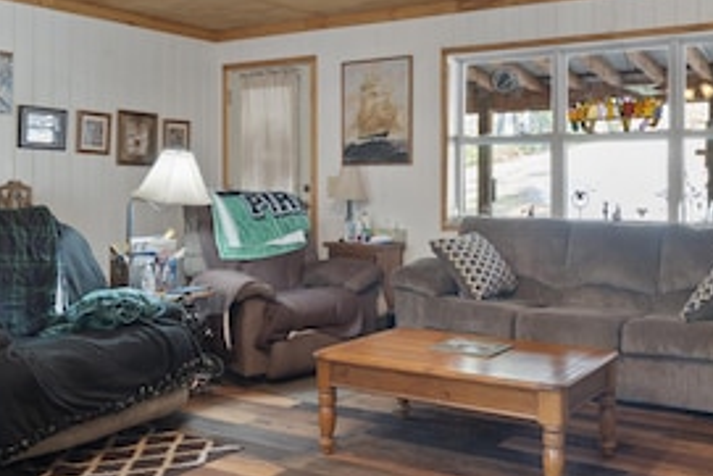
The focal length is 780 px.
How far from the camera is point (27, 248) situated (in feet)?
13.2

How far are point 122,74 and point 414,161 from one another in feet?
7.26

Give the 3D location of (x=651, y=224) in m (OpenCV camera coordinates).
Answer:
(1.77, -0.08, 4.44)

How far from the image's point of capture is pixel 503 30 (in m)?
5.11

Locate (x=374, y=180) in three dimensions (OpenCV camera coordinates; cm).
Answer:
(17, -44, 580)

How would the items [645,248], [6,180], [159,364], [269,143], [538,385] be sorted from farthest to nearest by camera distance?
1. [269,143]
2. [6,180]
3. [645,248]
4. [159,364]
5. [538,385]

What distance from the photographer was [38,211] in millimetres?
4187

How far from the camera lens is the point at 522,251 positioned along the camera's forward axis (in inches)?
187

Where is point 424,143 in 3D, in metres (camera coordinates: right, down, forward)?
(0.51, -0.68, 5.51)

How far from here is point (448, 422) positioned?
3701 mm

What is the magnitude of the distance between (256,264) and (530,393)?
268 cm

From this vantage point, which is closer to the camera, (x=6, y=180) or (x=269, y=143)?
(x=6, y=180)

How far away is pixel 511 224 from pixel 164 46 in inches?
123

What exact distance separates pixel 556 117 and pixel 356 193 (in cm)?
154

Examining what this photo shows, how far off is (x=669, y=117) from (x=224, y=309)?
9.42ft

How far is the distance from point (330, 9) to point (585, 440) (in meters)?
3.66

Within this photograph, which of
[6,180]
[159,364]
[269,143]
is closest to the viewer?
[159,364]

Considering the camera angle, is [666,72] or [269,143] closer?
[666,72]

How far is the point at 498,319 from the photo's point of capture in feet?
13.8

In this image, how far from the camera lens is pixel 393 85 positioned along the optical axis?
5.63m

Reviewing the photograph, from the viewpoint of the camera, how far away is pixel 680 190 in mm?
4521

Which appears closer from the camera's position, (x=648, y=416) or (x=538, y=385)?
(x=538, y=385)

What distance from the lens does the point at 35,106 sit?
5.40m
